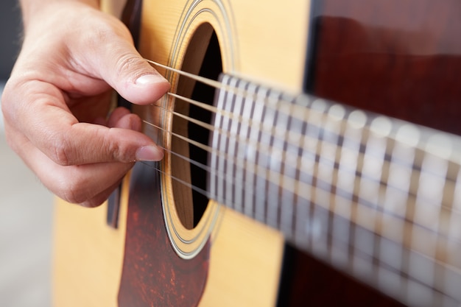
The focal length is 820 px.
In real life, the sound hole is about 3.8 inches long.
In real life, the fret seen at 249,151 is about 2.2 inches long.
